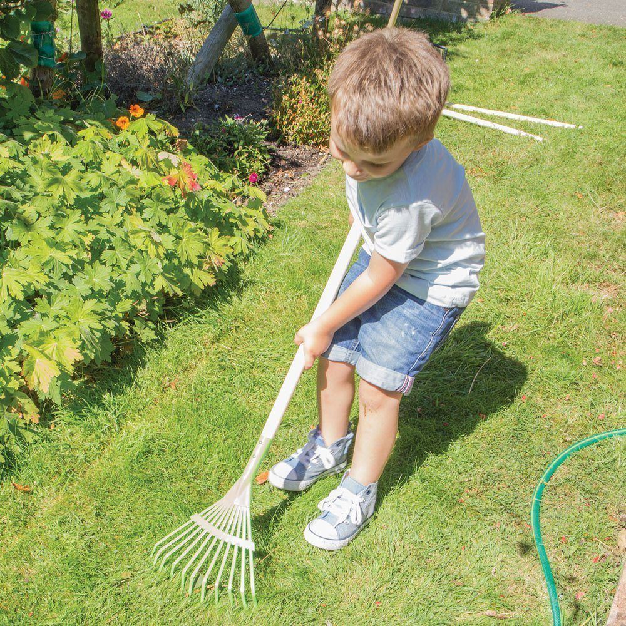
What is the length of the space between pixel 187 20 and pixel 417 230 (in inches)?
234

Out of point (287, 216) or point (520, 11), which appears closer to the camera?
point (287, 216)

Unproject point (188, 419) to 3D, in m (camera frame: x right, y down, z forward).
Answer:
(-0.52, 0.44, 2.42)

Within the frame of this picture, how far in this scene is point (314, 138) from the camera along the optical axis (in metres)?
4.38

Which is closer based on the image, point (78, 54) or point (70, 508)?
point (70, 508)

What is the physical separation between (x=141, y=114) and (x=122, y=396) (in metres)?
1.71

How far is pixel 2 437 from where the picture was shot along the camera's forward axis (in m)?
2.29

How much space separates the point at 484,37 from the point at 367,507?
21.3 feet

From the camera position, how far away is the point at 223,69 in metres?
5.02

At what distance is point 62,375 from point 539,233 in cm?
265

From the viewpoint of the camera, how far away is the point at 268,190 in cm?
390

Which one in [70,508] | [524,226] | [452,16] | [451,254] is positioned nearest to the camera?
[451,254]

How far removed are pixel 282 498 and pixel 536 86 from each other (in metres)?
4.84

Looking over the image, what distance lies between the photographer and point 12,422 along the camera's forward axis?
2.23 m

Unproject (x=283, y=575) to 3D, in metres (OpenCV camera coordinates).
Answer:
(-0.10, 0.88, 1.96)

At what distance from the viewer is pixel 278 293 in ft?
9.89

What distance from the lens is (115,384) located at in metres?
2.52

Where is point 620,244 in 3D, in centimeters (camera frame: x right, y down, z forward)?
(173, -39, 330)

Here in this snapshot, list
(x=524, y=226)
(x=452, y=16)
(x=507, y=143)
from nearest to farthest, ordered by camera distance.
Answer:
1. (x=524, y=226)
2. (x=507, y=143)
3. (x=452, y=16)

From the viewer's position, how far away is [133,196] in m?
2.69

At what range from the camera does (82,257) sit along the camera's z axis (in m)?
2.41

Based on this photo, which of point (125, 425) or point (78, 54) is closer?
point (125, 425)

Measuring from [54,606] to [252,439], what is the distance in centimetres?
88
